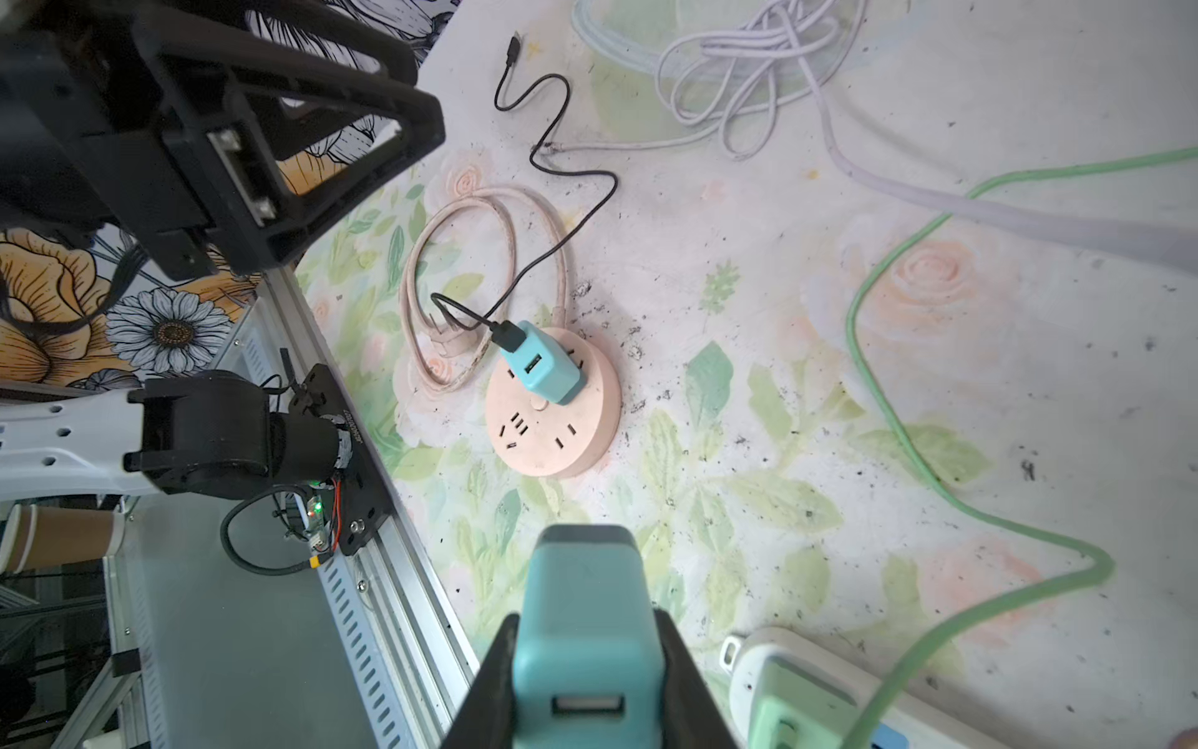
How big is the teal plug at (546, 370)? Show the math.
True size ≈ 6.3 cm
Edges: (500, 325), (573, 395)
Apparent size = sqrt((573 - 500)^2 + (395 - 325)^2) = 101 px
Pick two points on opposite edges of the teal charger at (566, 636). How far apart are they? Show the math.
True size ≈ 2.5 cm
Edges: (516, 636), (659, 636)
Apparent size = 659 - 516 = 143 px
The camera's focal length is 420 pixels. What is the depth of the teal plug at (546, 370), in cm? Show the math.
Depth = focal length * true size / apparent size = 420 * 6.3 / 101 = 26.2 cm
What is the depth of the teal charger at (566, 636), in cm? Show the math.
Depth = focal length * true size / apparent size = 420 * 2.5 / 143 = 7.3 cm
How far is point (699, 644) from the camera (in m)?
0.251
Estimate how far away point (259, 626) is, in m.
0.456
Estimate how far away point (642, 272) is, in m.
0.307
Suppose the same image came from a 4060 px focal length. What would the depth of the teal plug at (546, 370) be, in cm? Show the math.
Depth = focal length * true size / apparent size = 4060 * 6.3 / 101 = 253.2 cm
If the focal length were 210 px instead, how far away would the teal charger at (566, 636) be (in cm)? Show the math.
Depth = focal length * true size / apparent size = 210 * 2.5 / 143 = 3.7 cm
